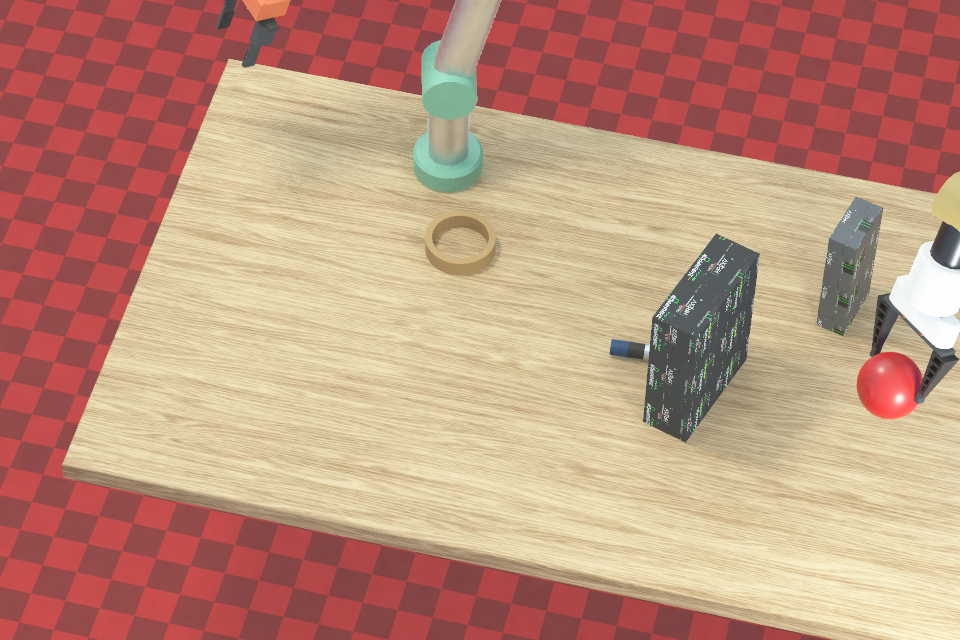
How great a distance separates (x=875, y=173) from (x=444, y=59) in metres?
1.634

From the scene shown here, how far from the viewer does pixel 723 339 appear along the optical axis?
4159mm

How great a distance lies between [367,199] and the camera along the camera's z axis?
14.658 ft

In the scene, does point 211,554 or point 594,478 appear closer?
point 594,478

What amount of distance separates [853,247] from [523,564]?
23.11 inches

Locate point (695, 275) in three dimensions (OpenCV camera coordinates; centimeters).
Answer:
(26.9, -5.6, 411.2)

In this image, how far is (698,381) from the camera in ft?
13.583

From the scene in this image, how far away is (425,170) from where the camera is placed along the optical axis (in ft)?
14.631

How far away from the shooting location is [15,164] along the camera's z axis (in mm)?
5750

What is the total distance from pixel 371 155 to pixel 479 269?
10.02 inches

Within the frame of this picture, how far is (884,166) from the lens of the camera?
18.970ft

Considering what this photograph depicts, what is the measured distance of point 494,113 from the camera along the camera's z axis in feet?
15.005

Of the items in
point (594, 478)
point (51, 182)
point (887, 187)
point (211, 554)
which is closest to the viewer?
point (594, 478)

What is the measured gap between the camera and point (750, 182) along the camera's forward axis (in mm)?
4499

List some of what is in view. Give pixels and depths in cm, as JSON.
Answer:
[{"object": "battery", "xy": [629, 349], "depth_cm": 428.4}]

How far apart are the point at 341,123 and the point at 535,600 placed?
98.7 centimetres

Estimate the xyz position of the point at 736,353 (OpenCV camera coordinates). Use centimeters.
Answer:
(33.0, 4.3, 424.3)

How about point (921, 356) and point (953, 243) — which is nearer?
point (953, 243)
